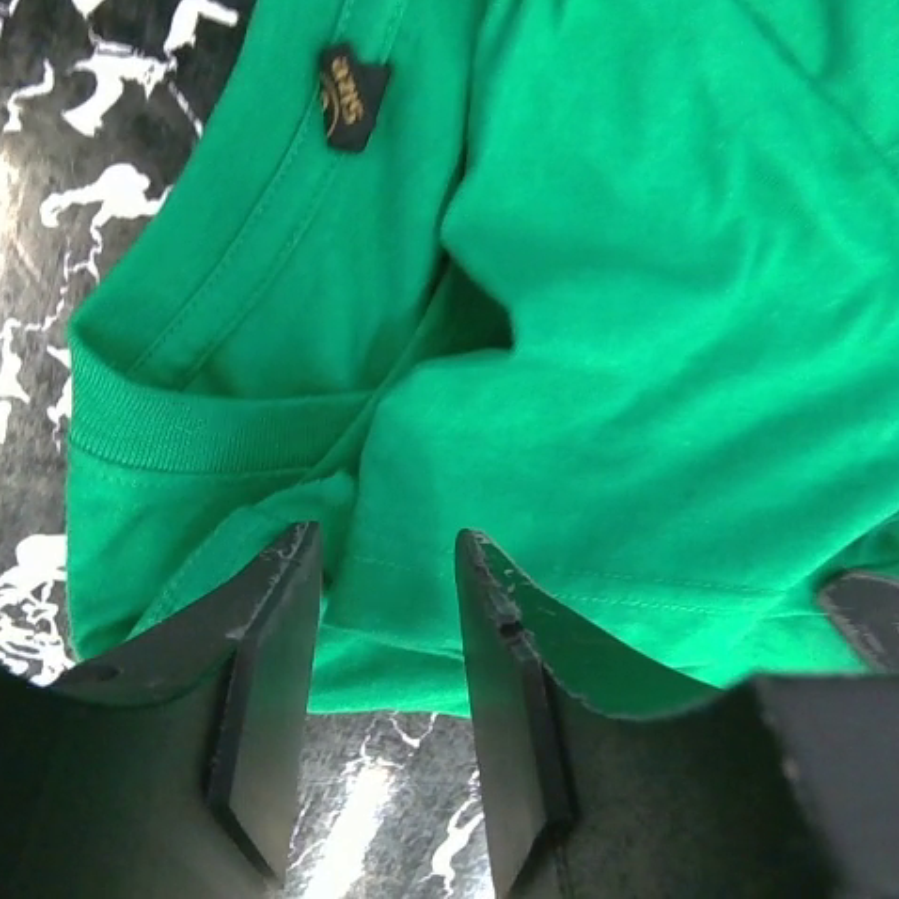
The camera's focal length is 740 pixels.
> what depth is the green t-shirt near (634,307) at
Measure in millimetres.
160 mm
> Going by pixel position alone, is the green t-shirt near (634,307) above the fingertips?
yes
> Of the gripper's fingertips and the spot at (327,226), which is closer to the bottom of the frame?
the gripper's fingertips
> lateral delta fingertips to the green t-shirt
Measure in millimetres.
53 mm to the right
